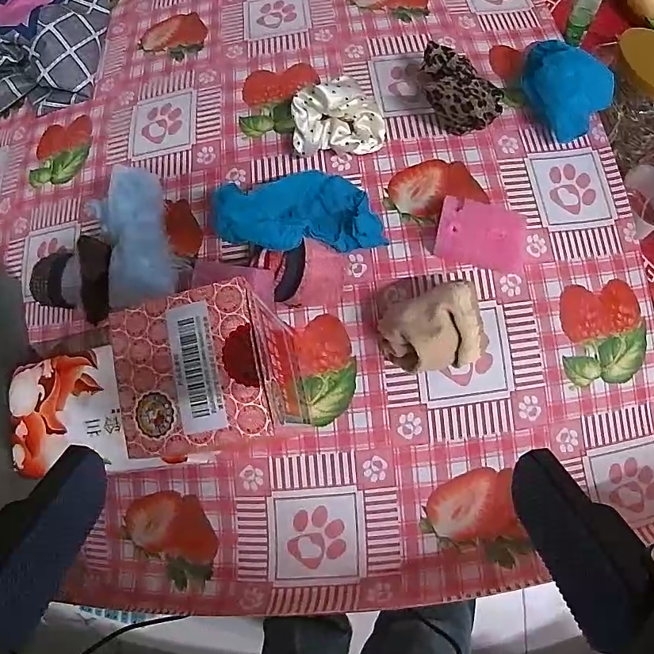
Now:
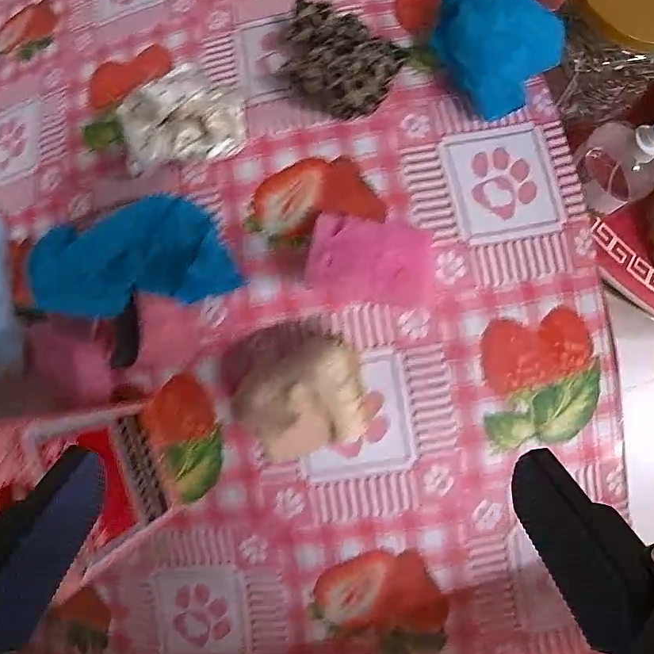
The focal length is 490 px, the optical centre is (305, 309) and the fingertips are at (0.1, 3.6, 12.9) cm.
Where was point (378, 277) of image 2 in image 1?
[487, 245]
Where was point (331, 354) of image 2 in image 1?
[460, 289]
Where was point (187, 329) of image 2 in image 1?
[337, 274]
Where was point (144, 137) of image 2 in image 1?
[311, 125]
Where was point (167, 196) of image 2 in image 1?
[324, 174]
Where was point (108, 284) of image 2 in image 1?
[285, 225]
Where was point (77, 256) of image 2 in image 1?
[258, 201]
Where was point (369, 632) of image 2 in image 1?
[476, 542]
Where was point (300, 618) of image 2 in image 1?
[414, 532]
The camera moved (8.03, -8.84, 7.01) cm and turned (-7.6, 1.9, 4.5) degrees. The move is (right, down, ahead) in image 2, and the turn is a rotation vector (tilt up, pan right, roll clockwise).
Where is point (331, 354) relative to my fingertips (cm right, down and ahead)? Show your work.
Same point in image 1: (460, 289)
Lens distortion: small
Without the rotation = (460, 289) rotated by (7.6, -1.9, -4.5) degrees = (440, 212)
Parallax in y = 212 - 354 = -142 px
Pixels from centre = 212 - 309 = -97 px
Depth = (focal length * move down - pixels from centre * move ahead) / parallax = (490 * (-8.84) - (-97) * 7.01) / (-142) = (-4331.6 - (-679.97)) / (-142) = -3651.63 / (-142) = 25.7 cm
Right of the camera = (x - centre x) * depth / focal length = (331 - 305) * 25.7 / 490 = 1.4 cm
Down from the camera = (y - centre y) * depth / focal length = (354 - 309) * 25.7 / 490 = 2.4 cm
Offset = (right, down, depth) - fingertips = (1.4, 2.4, 25.7) - (0.1, 3.6, 12.9) = (1.3, -1.2, 12.8) cm
If I closed now, would that point be between the fingertips? no
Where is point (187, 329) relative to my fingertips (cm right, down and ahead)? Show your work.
Same point in image 1: (337, 274)
Lens distortion: small
Without the rotation = (337, 274) rotated by (7.6, -1.9, -4.5) degrees = (316, 206)
Parallax in x = 316 - 187 = 129 px
Pixels from centre = 316 - 305 = 11 px
Depth = (focal length * move right - pixels from centre * move ahead) / parallax = (490 * 8.03 - 11 * 7.01) / 129 = (3934.7 - 77.11) / 129 = 3857.59 / 129 = 29.9 cm
Right of the camera ≈ -7.4 cm
Down from the camera ≈ 1.2 cm
Offset = (right, down, depth) - fingertips = (-7.4, 1.2, 29.9) - (0.1, 3.6, 12.9) = (-7.5, -2.4, 17.0) cm
If I closed now, would that point be between the fingertips? no
